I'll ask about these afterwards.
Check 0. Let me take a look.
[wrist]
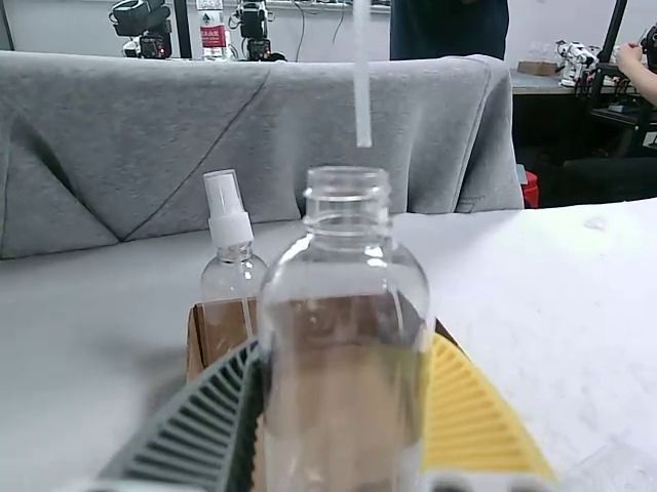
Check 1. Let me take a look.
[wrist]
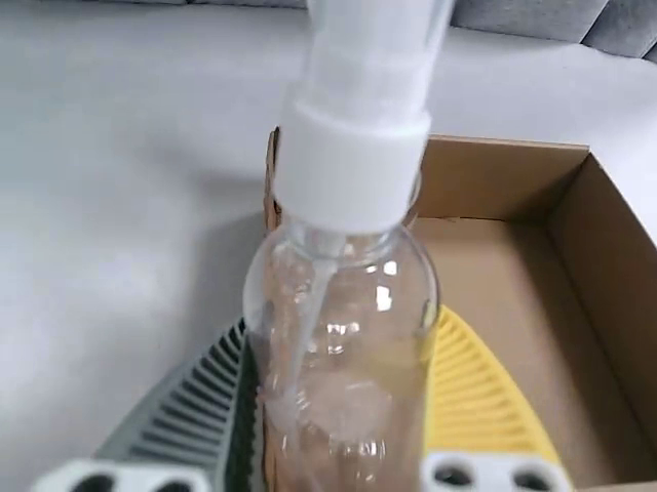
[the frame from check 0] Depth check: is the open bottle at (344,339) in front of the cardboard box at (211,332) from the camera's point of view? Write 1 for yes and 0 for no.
1
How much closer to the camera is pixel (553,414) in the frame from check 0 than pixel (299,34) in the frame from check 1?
7.1 centimetres
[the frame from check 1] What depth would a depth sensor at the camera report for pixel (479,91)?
34.0 centimetres
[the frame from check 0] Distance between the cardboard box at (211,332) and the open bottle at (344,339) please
20.5 centimetres
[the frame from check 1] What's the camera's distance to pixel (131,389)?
17.5 centimetres
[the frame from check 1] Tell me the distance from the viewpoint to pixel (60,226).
22.3 centimetres
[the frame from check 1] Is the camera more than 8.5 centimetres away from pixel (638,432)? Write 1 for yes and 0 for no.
1
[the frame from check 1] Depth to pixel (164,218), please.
23.3 centimetres
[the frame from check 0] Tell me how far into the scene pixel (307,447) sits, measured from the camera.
10.5 centimetres
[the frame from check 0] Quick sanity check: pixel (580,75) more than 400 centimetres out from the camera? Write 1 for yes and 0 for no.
0
